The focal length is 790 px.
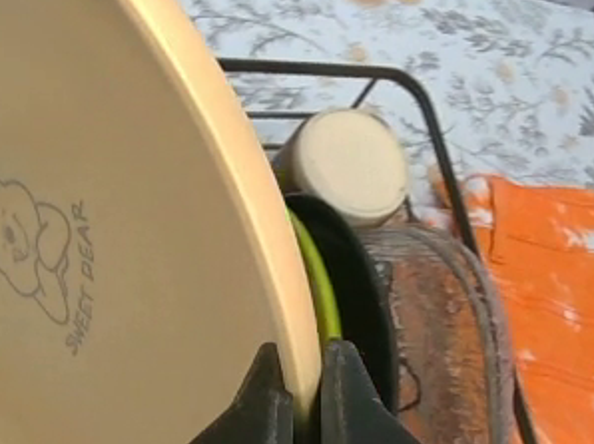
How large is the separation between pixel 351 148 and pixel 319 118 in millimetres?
23

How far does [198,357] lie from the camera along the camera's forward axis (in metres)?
0.162

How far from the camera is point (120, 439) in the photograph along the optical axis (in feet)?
0.630

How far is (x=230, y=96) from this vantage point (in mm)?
123

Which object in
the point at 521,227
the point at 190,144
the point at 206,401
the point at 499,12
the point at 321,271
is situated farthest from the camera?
the point at 499,12

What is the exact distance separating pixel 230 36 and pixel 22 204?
14.96 inches

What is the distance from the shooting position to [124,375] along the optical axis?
18.3 centimetres

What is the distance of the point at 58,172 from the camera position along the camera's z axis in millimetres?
171

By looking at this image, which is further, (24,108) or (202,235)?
(24,108)

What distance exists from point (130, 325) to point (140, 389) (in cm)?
1.7

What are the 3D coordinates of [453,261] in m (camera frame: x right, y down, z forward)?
(0.069, 0.018, 0.341)

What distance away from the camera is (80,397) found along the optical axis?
0.197 meters

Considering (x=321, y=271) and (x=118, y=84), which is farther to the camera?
(x=321, y=271)

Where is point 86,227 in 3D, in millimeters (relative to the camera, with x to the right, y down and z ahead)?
(-46, 1, 172)

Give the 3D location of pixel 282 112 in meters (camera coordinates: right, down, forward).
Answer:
(-0.010, -0.072, 0.525)

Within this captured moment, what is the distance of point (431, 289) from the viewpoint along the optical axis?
356 mm

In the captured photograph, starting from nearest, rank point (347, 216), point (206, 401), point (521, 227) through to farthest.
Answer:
point (206, 401) < point (347, 216) < point (521, 227)

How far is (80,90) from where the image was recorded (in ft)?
0.514

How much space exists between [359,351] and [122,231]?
183 mm

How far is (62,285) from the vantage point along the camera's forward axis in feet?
0.607

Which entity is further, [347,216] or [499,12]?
[499,12]

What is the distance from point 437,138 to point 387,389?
6.31 inches

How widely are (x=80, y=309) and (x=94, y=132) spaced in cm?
4.7
